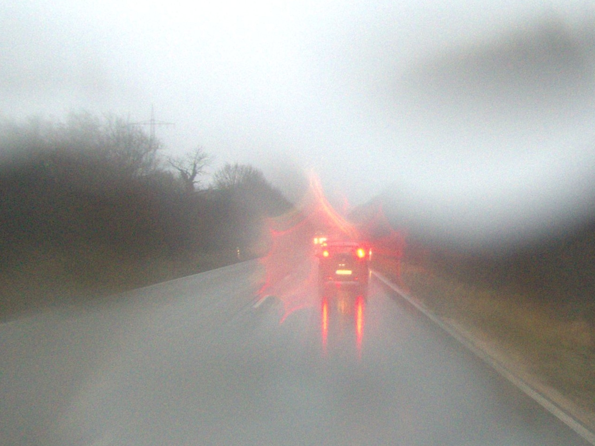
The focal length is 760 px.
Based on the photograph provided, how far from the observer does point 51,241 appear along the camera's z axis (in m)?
27.3

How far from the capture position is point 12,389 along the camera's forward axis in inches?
308

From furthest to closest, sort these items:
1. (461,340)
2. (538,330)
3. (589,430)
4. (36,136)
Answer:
(36,136), (538,330), (461,340), (589,430)

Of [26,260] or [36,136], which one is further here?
[36,136]

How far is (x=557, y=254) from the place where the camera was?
23089 millimetres

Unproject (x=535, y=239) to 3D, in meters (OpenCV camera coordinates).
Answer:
(8.48, 0.55, 26.49)

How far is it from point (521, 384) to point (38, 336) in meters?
7.33

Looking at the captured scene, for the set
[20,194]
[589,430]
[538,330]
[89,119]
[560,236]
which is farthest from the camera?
[89,119]

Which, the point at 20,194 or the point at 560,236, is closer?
the point at 560,236

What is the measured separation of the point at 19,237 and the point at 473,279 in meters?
20.1

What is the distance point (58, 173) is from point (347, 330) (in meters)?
12.6

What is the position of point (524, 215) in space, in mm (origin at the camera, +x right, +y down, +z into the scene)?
(8116, -257, 26603)

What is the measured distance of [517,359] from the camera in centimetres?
1007

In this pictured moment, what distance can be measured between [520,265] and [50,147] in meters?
18.5

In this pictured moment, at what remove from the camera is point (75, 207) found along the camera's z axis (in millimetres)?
29873

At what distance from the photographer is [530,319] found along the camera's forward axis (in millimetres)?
14945

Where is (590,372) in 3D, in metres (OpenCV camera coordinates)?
(3.35, 1.63, 8.43)

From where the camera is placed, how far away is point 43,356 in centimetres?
979

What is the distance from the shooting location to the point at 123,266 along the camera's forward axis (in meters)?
33.6

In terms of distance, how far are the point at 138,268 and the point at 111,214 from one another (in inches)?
109

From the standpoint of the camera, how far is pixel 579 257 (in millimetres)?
22298

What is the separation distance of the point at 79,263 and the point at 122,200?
8093 mm
